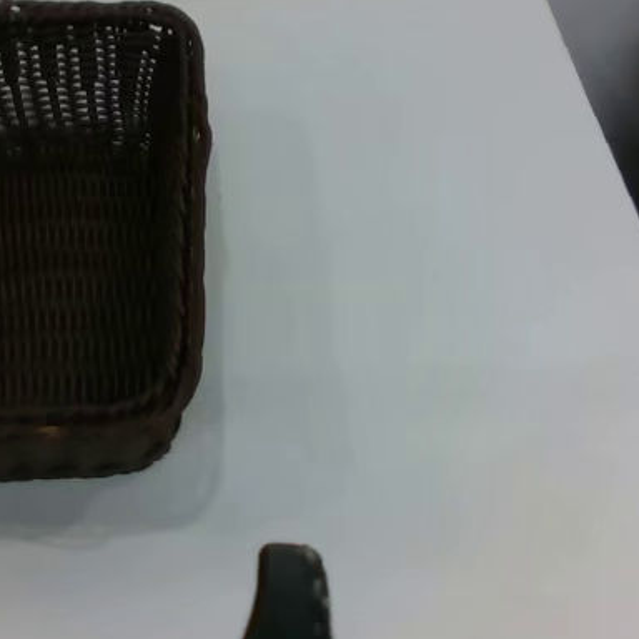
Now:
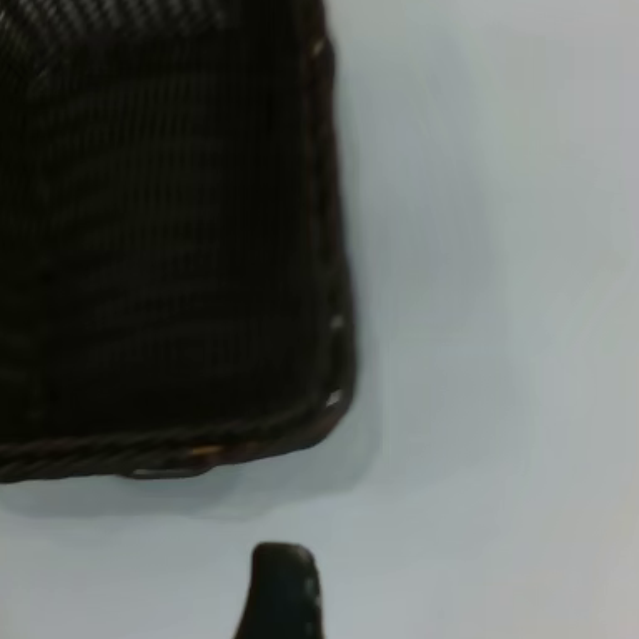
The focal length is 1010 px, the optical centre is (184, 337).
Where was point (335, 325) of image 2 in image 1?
[184, 339]
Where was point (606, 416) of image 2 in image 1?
[417, 476]
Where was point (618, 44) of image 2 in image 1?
[450, 189]
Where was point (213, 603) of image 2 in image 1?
[42, 616]
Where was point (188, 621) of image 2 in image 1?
[15, 631]
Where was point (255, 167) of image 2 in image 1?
[137, 247]
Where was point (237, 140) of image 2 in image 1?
[124, 225]
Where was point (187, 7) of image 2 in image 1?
[93, 118]
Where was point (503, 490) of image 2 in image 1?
[323, 531]
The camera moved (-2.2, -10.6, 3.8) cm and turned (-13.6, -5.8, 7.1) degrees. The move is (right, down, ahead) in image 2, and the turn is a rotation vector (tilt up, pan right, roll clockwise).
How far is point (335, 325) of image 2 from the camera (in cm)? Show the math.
In image 1: (184, 339)
Lens distortion: small
Without the rotation = (184, 339) rotated by (13.6, 5.8, -7.1) degrees = (273, 88)
Disparity in y = 88 - 325 = -237 px
Pixels from centre = 88 - 337 = -249 px
Depth = (focal length * move down - pixels from centre * move ahead) / disparity = (1010 * (-10.6) - (-249) * 3.8) / (-237) = (-10706 - (-946.2)) / (-237) = -9759.8 / (-237) = 41.2 cm
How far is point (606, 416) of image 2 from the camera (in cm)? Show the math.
In image 1: (417, 476)
Lens distortion: small
Without the rotation = (417, 476) rotated by (13.6, 5.8, -7.1) degrees = (528, 199)
Disparity in y = 199 - 416 = -217 px
Pixels from centre = 199 - 337 = -138 px
Depth = (focal length * move down - pixels from centre * move ahead) / disparity = (1010 * (-10.6) - (-138) * 3.8) / (-217) = (-10706 - (-524.4)) / (-217) = -10181.6 / (-217) = 46.9 cm
